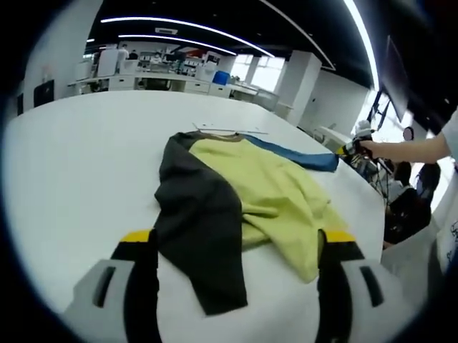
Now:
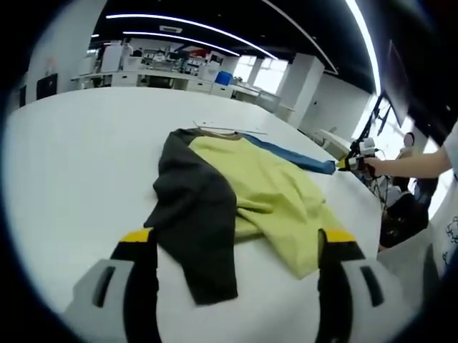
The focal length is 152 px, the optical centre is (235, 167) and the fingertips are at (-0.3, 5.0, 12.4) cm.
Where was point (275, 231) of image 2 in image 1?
[282, 236]
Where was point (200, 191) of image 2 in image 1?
[204, 199]
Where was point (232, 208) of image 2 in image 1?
[238, 214]
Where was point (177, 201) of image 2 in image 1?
[180, 210]
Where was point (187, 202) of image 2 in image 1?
[191, 211]
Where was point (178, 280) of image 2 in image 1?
[186, 291]
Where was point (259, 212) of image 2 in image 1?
[264, 217]
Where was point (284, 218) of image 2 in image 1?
[290, 221]
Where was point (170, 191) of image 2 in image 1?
[173, 200]
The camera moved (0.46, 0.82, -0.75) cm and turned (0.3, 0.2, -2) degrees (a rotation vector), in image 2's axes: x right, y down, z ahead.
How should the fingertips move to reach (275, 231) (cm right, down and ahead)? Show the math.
In image 1: (282, 236)
Lens distortion: too large to triangulate
Depth ~ 17.9 cm
Right of the camera ~ 5.1 cm
Down from the camera ~ 8.2 cm
Offset = (right, down, depth) - fingertips = (5.1, 8.2, 17.9) - (-0.3, 5.0, 12.4) = (5.4, 3.2, 5.5) cm
Between the fingers? no
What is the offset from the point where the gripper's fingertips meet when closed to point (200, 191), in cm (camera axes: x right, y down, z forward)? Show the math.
In image 1: (204, 199)
Lens distortion: small
Without the rotation = (204, 199) rotated by (-0.3, -0.2, 2) degrees = (202, 199)
Disparity in y = 199 - 191 = 8 px, too small to triangulate
Depth ~ 19.1 cm
Right of the camera = (x - centre x) * depth / focal length = (200 - 235) * 19.1 / 152 = -4.4 cm
Down from the camera = (y - centre y) * depth / focal length = (191 - 167) * 19.1 / 152 = 3.0 cm
Offset = (right, down, depth) - fingertips = (-4.4, 3.0, 19.1) - (-0.3, 5.0, 12.4) = (-4.1, -2.0, 6.7) cm
Between the fingers? no
